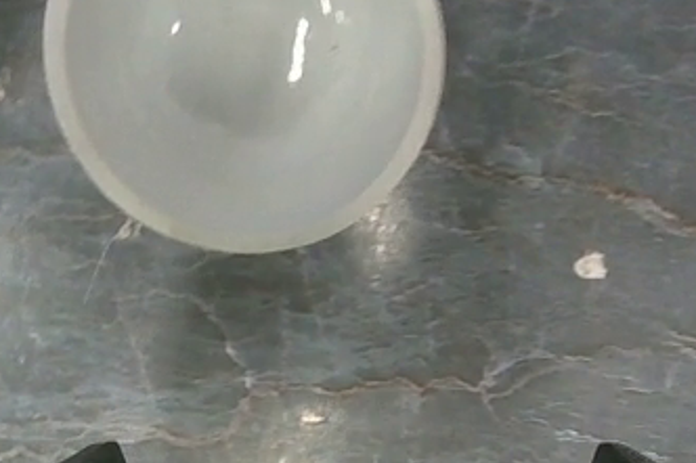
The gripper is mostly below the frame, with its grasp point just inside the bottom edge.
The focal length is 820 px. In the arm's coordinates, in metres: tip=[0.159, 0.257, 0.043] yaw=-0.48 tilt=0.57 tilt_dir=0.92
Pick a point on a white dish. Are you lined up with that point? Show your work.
White dish: pixel (248, 36)
Going straight down, the gripper lands at: (341, 395)
Offset right in the picture ≈ -0.017 m
Offset up in the picture ≈ 0.074 m
Picture right, in the arm's axes = (cos(yaw), sin(yaw)) = (cos(-0.48), sin(-0.48)) = (0.887, -0.462)
Picture up, in the arm's axes = (-sin(yaw), cos(yaw)) = (0.462, 0.887)
Move = offset right × picture right + offset up × picture up = -0.017 × (0.887, -0.462) + 0.074 × (0.462, 0.887) = (0.019, 0.073) m
New position = tip + move = (0.159, 0.257) + (0.019, 0.073) = (0.178, 0.330) m
Length of the move = √(0.019² + 0.073²) = 0.075 m
Lined up (within 0.02 m)? 0.075 ≥ 0.02, so no
